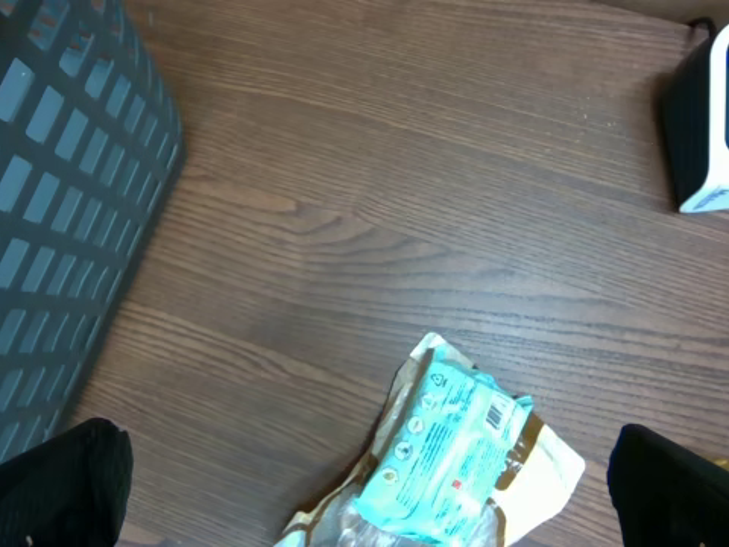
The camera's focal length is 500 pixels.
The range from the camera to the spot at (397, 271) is 40.4 cm.
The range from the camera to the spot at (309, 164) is 42.1 cm.
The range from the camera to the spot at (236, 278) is 40.7 cm.
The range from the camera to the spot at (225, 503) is 38.1 cm.
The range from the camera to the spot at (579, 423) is 38.0 cm.
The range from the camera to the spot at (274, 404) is 39.1 cm.
